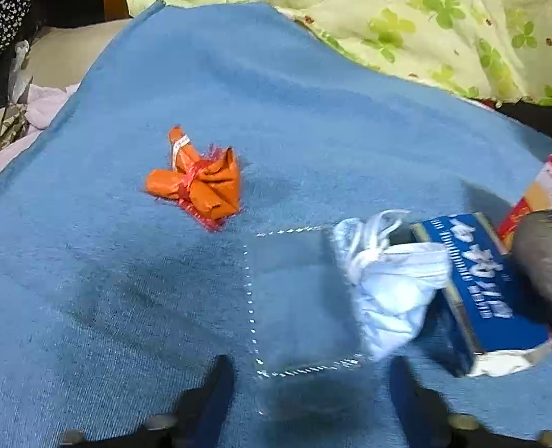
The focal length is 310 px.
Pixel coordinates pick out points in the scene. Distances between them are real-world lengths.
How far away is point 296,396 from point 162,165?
7.46 inches

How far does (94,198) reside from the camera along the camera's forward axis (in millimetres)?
204

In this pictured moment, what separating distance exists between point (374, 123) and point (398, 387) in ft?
0.879

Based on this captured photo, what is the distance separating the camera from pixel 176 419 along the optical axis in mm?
71

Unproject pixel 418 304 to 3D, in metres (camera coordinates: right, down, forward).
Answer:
(0.058, 0.032, 0.116)

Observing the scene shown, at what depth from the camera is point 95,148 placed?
254 mm

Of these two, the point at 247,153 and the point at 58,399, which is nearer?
the point at 58,399

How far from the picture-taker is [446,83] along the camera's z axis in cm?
53.2

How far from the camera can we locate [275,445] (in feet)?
0.348

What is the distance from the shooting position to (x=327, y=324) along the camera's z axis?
14.7 cm

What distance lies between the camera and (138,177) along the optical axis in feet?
0.723

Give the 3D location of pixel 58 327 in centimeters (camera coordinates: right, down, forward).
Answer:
(-12.1, 4.9, 13.5)

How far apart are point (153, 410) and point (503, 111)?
2.605ft

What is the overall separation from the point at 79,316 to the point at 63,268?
40mm

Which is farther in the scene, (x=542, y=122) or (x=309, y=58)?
(x=542, y=122)

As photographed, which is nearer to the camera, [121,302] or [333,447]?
[333,447]

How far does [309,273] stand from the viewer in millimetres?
168
